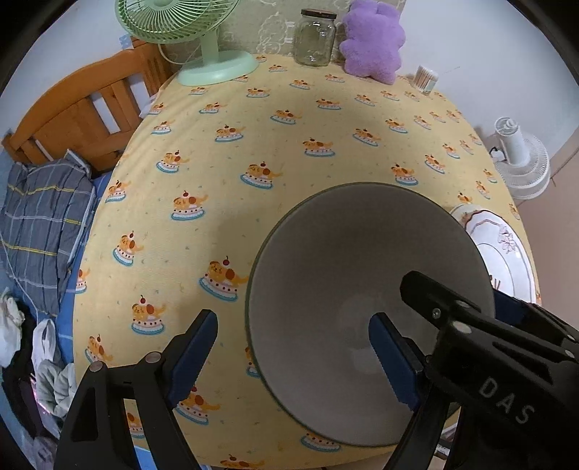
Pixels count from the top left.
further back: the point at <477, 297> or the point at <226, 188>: the point at <226, 188>
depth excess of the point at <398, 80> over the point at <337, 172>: 143 millimeters
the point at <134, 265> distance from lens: 181 millimeters
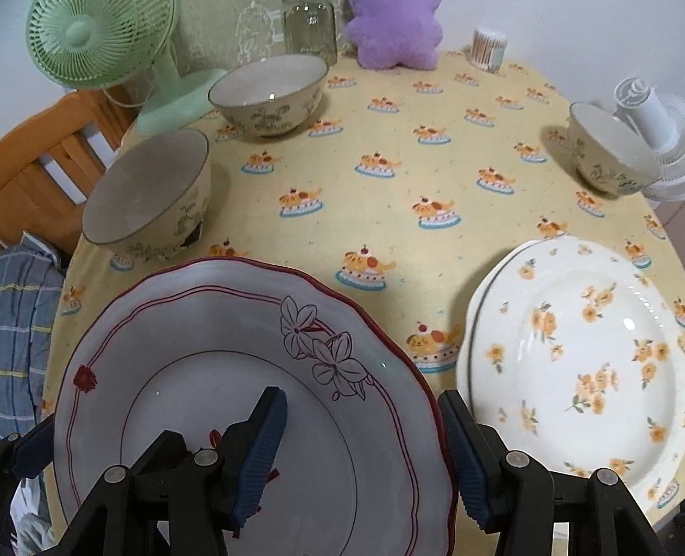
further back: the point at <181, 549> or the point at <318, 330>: the point at <318, 330>
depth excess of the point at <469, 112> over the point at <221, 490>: 281 millimeters
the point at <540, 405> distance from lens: 162 millimeters
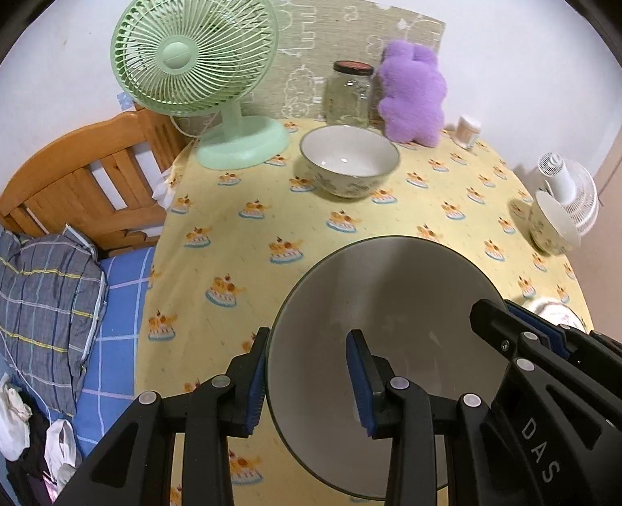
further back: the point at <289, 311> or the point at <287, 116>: the point at <287, 116>
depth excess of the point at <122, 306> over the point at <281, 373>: 432 millimeters
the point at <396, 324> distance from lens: 132 millimeters
